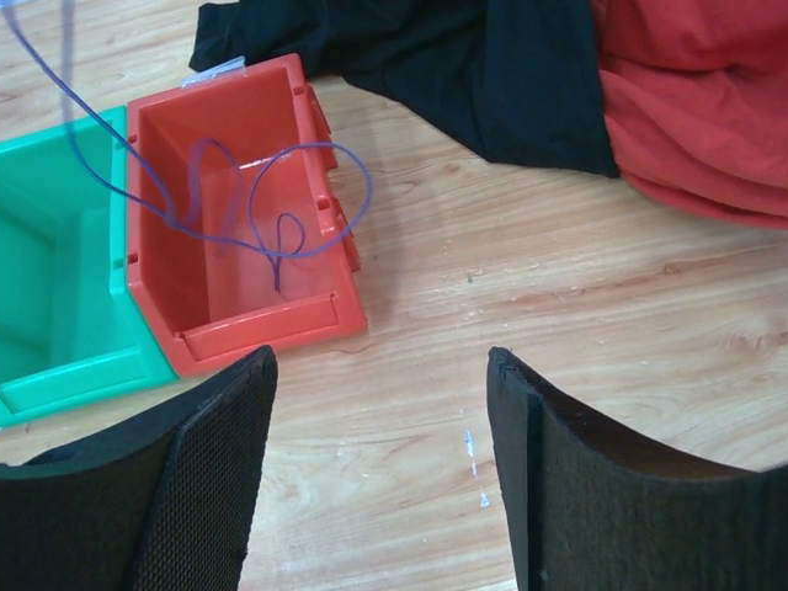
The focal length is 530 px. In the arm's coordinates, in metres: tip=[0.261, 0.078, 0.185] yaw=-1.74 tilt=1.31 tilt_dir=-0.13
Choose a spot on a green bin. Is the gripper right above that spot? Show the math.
Green bin: pixel (44, 345)
Spot straight below the gripper: (446, 452)
Offset right in the picture ≈ -0.278 m
Offset up in the picture ≈ 0.076 m
Picture right, in the arm's axes = (cos(yaw), sin(yaw)) = (cos(-1.74), sin(-1.74)) = (-0.168, -0.986)
Picture up, in the arm's axes = (-sin(yaw), cos(yaw)) = (0.986, -0.168)
Move = offset right × picture right + offset up × picture up = -0.278 × (-0.168, -0.986) + 0.076 × (0.986, -0.168) = (0.122, 0.261) m
New position = tip + move = (0.261, 0.078) + (0.122, 0.261) = (0.383, 0.339) m
Length of the move = √(0.122² + 0.261²) = 0.288 m
Lined up (within 0.02 m)? 0.288 ≥ 0.02, so no
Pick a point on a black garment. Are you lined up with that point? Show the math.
Black garment: pixel (486, 64)
Spot straight below the gripper: (446, 452)
Offset right in the picture ≈ 0.041 m
Offset up in the picture ≈ 0.231 m
Picture right, in the arm's axes = (cos(yaw), sin(yaw)) = (cos(-1.74), sin(-1.74)) = (-0.168, -0.986)
Picture up, in the arm's axes = (-sin(yaw), cos(yaw)) = (0.986, -0.168)
Move = offset right × picture right + offset up × picture up = 0.041 × (-0.168, -0.986) + 0.231 × (0.986, -0.168) = (0.221, -0.079) m
New position = tip + move = (0.261, 0.078) + (0.221, -0.079) = (0.482, -0.001) m
Length of the move = √(0.221² + (-0.079)²) = 0.235 m
Lined up (within 0.02 m)? 0.235 ≥ 0.02, so no
